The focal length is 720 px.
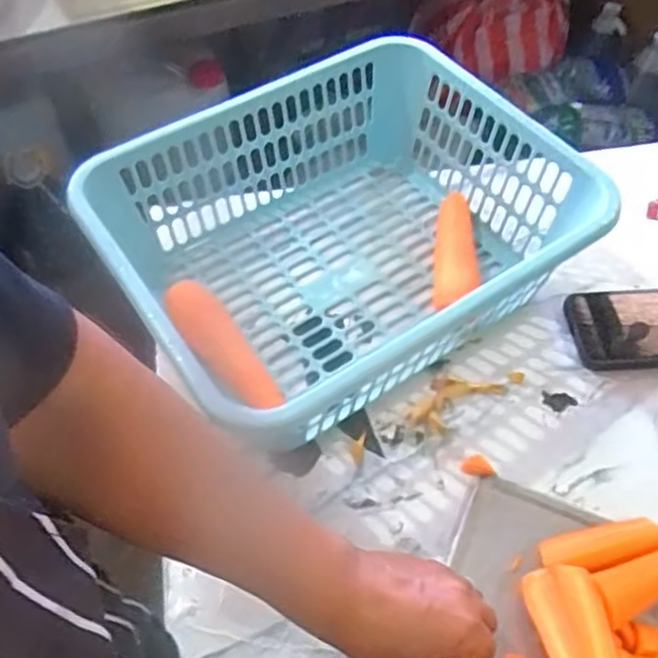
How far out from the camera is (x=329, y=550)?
1.390ft

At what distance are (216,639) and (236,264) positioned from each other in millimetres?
343

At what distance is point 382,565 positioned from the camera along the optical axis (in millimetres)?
449

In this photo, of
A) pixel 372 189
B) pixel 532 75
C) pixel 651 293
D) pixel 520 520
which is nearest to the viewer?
pixel 520 520

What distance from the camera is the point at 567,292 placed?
699 mm

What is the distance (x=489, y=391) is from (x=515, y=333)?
7.2 cm

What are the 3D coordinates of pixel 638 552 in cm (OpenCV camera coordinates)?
(22.6, 16.2, 52.9)

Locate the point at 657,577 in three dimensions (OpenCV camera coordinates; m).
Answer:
(0.234, 0.176, 0.518)

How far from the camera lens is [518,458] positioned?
0.59m

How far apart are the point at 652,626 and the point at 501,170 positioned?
407 millimetres

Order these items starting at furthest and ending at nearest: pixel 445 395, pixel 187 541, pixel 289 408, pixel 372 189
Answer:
pixel 372 189
pixel 445 395
pixel 289 408
pixel 187 541

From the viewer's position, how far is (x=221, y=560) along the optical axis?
0.38 metres

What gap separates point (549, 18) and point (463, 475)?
1.51m

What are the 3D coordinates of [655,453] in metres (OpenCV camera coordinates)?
(0.269, 0.102, 0.594)

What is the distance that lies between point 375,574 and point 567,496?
20.9 cm

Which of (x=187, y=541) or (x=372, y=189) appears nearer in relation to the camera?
(x=187, y=541)

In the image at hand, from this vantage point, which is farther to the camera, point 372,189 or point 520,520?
point 372,189

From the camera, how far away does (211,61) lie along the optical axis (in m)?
1.62

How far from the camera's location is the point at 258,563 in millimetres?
392

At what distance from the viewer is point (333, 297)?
683 mm

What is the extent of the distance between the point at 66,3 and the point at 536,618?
38.60 inches

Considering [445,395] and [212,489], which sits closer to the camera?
[212,489]

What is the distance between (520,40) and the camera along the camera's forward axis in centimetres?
177.3
